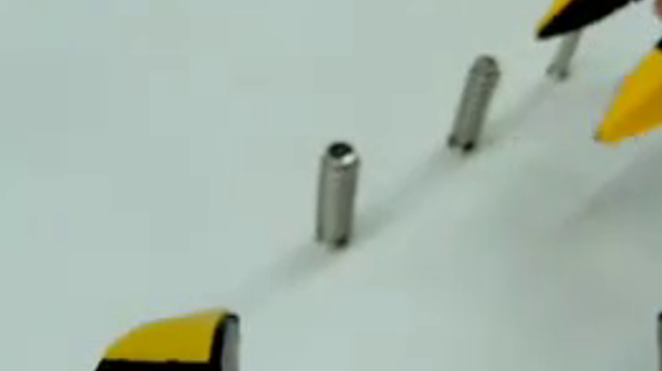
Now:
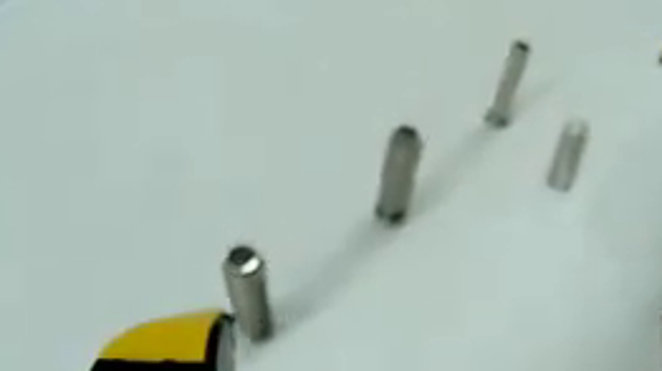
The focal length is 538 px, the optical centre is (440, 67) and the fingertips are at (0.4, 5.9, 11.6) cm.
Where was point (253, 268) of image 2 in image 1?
[349, 163]
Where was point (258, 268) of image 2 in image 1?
[353, 164]
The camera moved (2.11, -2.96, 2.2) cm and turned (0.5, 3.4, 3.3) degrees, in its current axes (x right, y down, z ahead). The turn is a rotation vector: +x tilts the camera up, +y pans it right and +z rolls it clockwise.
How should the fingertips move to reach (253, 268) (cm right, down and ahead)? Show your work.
In image 1: (349, 163)
Lens distortion: too large to triangulate
Depth by eye: about 16.7 cm
Right of the camera: about -6.4 cm
Down from the camera: about 6.9 cm
Offset = (right, down, depth) - fingertips = (-6.4, 6.9, 16.7) - (0.4, 5.9, 11.6) = (-6.8, 1.0, 5.1) cm
Between the fingers? no
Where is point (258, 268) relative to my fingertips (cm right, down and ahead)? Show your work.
In image 1: (353, 164)
Lens distortion: too large to triangulate
Depth by eye: about 16.9 cm
Right of the camera: about -6.3 cm
Down from the camera: about 7.0 cm
Offset = (right, down, depth) - fingertips = (-6.3, 7.0, 16.9) - (0.4, 5.9, 11.6) = (-6.7, 1.1, 5.3) cm
Between the fingers? no
